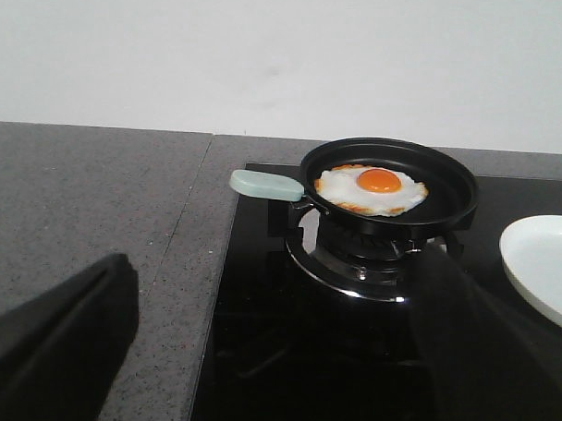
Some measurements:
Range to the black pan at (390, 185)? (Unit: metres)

The camera is 0.43 m from the black pan at (390, 185).

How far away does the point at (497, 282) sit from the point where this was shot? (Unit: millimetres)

The depth is 437 mm.

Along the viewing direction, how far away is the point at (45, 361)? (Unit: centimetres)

It's about 7 cm away.

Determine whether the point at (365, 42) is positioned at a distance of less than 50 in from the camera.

yep

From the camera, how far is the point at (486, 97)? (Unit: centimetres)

66 cm.

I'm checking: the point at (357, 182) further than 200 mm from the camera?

yep

